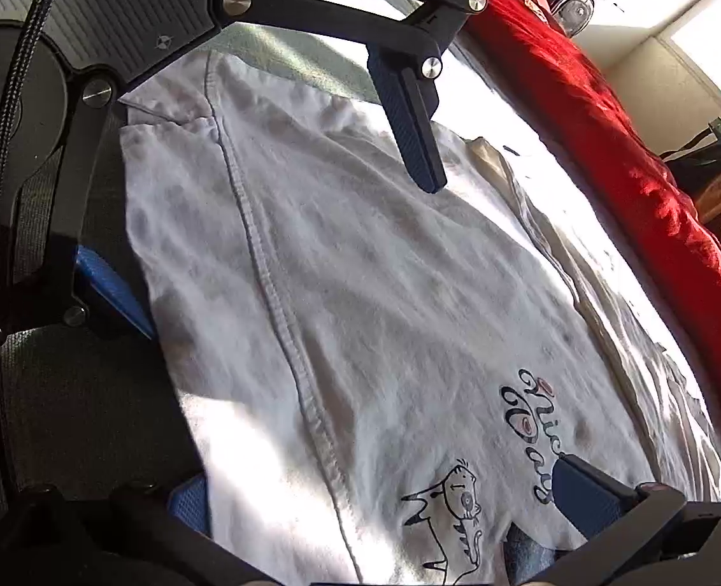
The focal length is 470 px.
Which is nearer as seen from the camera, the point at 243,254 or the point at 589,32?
the point at 243,254

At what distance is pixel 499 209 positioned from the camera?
1.196 feet

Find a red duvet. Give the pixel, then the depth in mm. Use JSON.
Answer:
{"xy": [641, 164], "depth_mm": 680}

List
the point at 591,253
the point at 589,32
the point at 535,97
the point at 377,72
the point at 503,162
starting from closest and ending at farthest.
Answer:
the point at 377,72 < the point at 503,162 < the point at 591,253 < the point at 535,97 < the point at 589,32

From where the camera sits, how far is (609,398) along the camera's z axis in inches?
11.87

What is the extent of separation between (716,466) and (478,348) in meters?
0.384

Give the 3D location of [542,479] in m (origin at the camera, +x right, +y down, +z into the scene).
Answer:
(0.091, 0.093, 0.214)

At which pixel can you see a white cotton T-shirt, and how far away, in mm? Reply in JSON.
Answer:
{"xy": [355, 304], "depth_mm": 211}

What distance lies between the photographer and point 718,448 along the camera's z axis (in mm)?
451

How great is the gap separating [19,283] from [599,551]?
0.476ft

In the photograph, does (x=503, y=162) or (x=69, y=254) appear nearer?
(x=69, y=254)

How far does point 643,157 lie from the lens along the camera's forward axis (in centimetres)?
69.7

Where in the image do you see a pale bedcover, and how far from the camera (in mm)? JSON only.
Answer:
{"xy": [291, 59], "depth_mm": 333}

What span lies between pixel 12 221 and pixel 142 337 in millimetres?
66

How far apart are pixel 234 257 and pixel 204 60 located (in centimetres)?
14.9

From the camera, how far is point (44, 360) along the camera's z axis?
0.129 metres

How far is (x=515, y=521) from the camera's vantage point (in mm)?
192

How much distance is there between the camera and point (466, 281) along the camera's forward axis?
10.88 inches

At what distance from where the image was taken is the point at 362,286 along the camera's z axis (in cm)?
22.0

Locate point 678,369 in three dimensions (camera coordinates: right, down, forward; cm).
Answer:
(35.7, 7.8, 44.5)
